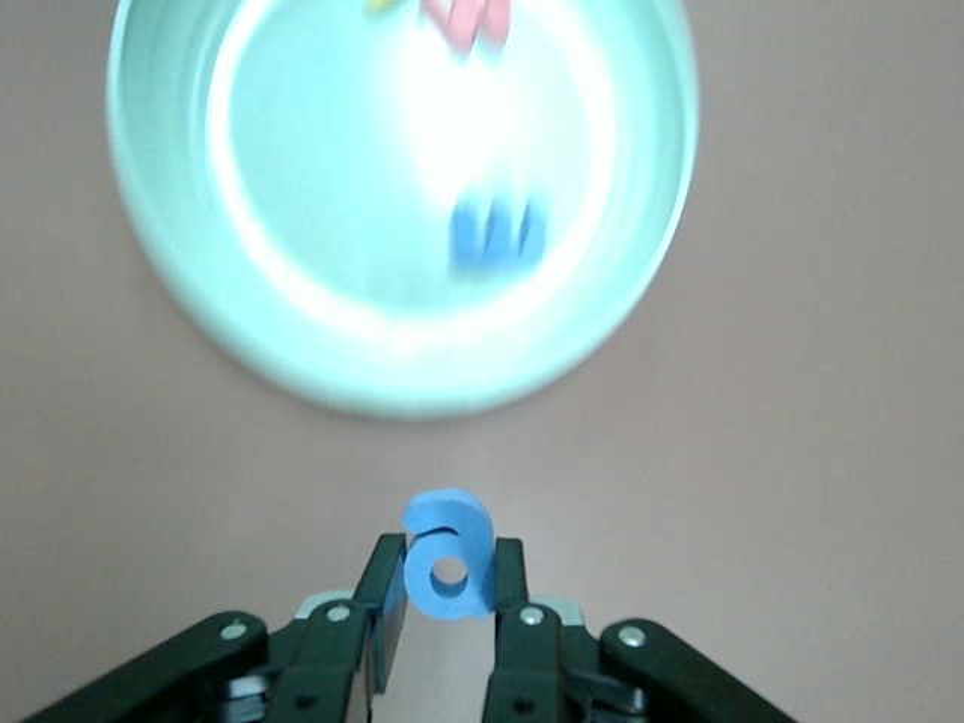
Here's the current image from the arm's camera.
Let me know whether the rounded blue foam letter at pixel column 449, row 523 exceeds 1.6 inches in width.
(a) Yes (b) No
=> (b)
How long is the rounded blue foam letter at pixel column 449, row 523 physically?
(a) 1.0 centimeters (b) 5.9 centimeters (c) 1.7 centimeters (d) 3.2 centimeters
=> (d)
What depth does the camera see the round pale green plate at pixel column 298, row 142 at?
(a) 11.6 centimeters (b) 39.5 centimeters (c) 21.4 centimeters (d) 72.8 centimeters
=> (c)
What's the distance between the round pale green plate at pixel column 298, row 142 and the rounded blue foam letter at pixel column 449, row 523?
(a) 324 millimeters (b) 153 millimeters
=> (b)
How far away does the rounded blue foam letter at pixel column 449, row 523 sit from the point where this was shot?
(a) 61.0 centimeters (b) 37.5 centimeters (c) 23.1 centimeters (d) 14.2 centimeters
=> (d)
